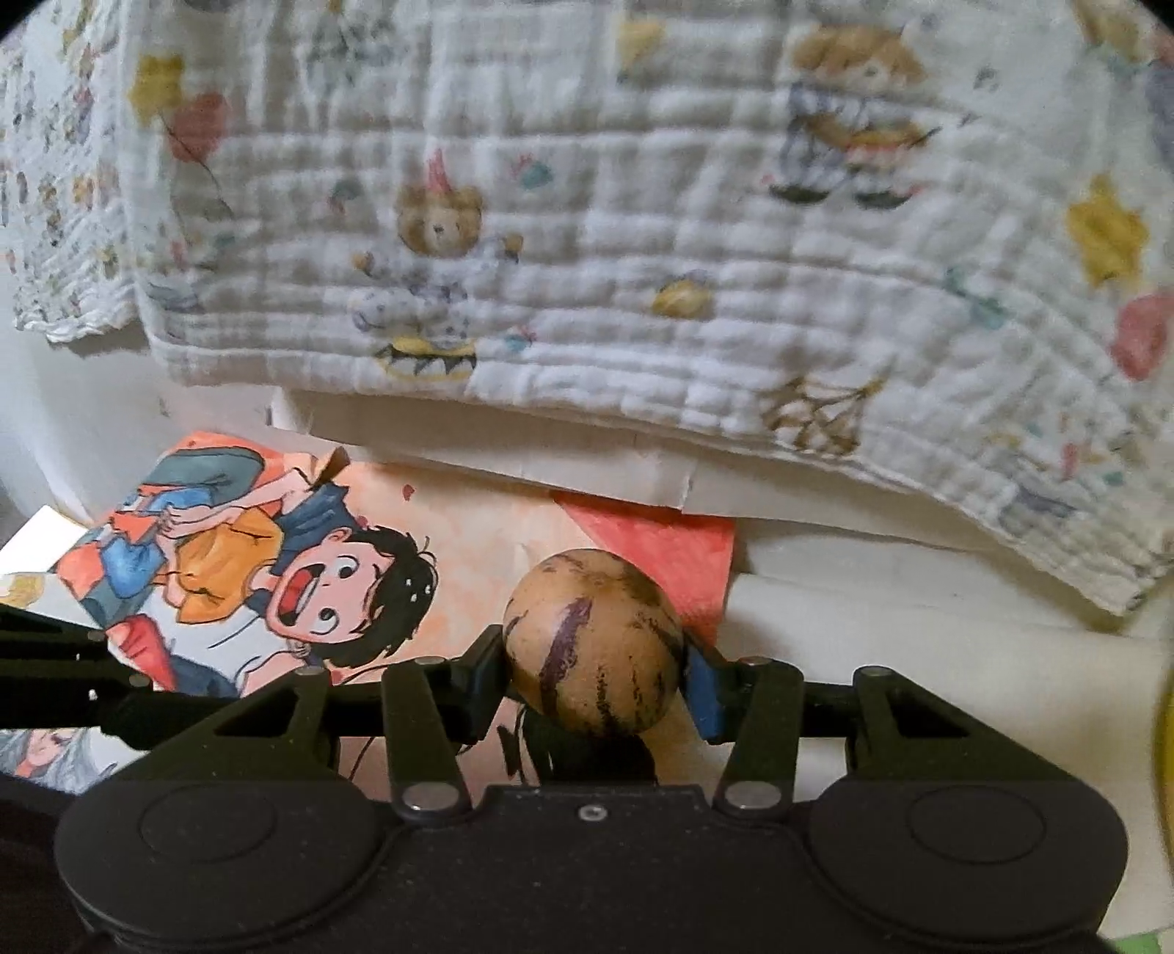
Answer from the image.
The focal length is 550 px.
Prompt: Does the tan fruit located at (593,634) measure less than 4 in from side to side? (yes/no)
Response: yes

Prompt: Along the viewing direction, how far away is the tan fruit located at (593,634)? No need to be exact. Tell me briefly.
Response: Approximately 5 in.

